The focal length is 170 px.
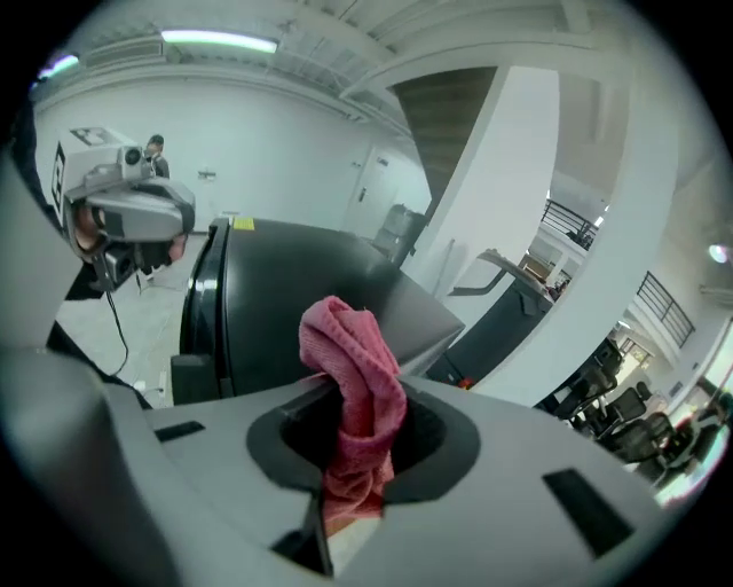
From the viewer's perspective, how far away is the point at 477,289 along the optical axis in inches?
43.91

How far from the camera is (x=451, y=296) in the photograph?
130.9 cm

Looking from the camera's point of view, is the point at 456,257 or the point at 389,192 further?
the point at 389,192

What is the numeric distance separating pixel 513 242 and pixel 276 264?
326.4 centimetres

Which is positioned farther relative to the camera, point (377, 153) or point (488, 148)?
point (377, 153)

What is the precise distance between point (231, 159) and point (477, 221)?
3495mm

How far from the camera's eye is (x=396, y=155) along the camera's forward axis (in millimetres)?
3238

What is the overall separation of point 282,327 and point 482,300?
1291mm

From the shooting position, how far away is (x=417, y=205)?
4.416m

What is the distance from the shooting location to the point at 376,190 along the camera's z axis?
361.9 centimetres

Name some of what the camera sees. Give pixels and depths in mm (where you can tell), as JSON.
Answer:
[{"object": "fridge", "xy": [286, 292], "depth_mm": 205}, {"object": "cloth", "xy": [354, 372]}]

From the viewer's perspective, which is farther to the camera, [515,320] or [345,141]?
[345,141]

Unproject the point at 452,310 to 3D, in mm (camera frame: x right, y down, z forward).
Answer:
(701, 155, 1265)

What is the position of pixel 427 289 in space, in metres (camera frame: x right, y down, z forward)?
(0.568, -0.008, 1.478)

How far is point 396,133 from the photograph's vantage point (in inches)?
110.46

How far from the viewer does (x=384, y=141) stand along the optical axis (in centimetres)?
292.6

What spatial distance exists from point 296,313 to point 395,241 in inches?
97.04

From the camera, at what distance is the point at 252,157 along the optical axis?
6.978 feet
